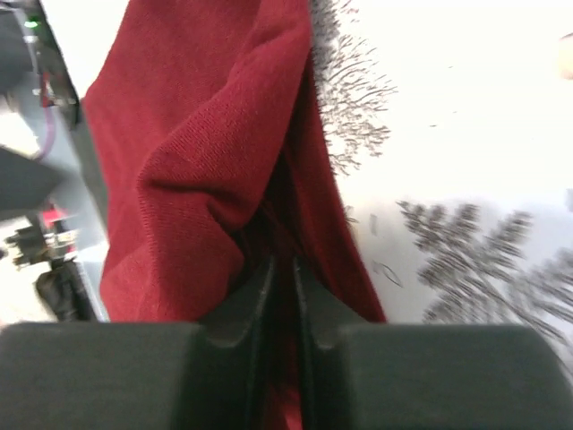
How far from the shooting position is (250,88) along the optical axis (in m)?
0.10

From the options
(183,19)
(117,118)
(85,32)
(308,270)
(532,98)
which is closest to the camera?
(532,98)

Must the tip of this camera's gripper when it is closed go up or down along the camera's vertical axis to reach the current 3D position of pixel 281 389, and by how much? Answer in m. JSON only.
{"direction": "down", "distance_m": 0.048}

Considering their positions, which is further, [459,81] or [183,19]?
[183,19]

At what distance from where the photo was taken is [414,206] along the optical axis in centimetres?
10.4

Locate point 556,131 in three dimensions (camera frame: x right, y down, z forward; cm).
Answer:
(5.7, -1.9, 7.3)

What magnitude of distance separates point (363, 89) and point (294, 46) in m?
0.03

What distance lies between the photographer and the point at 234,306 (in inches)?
3.60

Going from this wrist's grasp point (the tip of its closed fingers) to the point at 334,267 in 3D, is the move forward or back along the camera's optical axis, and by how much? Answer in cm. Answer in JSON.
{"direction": "back", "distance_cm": 1.9}

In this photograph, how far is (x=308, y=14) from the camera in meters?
0.11

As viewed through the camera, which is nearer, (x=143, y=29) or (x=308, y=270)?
(x=308, y=270)

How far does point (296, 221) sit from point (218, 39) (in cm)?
8.0

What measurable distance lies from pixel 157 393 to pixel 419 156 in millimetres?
88

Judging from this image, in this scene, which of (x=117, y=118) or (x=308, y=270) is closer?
(x=308, y=270)

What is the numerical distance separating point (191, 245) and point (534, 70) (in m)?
0.09

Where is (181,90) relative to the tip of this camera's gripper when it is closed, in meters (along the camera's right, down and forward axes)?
(-0.049, -0.080, 0.017)

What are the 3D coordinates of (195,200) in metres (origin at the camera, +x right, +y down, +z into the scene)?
(-0.026, -0.005, 0.101)

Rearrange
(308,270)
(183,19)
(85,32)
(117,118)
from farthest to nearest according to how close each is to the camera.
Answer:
(85,32)
(117,118)
(183,19)
(308,270)

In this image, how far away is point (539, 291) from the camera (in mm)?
85

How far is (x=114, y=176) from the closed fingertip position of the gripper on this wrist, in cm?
15.4

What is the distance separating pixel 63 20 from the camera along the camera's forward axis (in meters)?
0.33

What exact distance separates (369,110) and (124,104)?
6.18 inches

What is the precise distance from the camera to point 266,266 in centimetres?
12.6

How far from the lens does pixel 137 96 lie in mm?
191

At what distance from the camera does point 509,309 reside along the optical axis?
0.09 meters

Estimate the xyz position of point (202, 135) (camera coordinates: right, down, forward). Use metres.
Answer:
(-0.024, -0.024, 0.100)

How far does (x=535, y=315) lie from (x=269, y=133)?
0.09m
